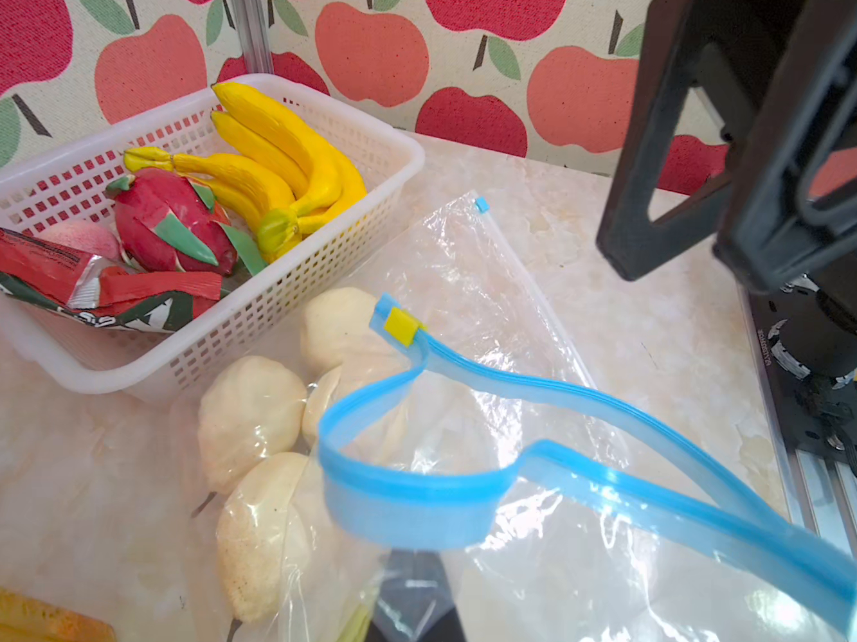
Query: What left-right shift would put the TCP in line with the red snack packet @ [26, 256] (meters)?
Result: Left: 0.229m.
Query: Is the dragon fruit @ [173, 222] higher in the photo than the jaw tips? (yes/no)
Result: Yes.
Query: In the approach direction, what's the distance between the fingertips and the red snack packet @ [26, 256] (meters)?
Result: 0.181m.
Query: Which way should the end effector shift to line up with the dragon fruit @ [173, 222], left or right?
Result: Left.
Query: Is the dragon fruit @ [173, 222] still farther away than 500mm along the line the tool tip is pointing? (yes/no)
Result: No.
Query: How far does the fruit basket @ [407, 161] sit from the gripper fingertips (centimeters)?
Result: 39.5cm.
